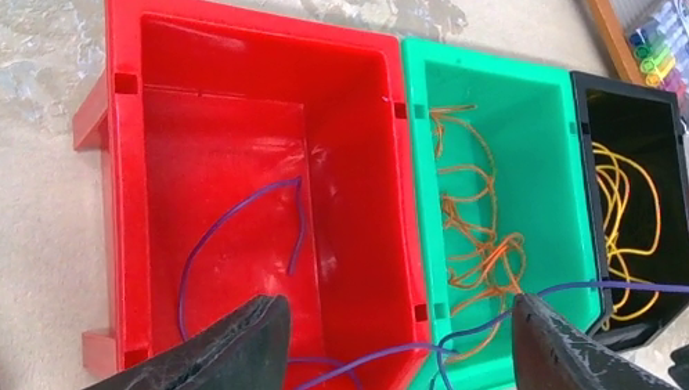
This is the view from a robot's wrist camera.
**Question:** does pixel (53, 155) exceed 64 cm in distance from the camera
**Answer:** no

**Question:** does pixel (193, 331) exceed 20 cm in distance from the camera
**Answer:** yes

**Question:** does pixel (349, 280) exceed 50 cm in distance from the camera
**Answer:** no

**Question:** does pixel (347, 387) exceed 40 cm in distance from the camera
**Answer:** no

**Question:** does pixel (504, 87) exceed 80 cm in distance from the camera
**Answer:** no

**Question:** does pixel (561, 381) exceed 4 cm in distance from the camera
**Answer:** yes

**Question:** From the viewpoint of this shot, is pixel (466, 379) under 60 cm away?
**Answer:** yes

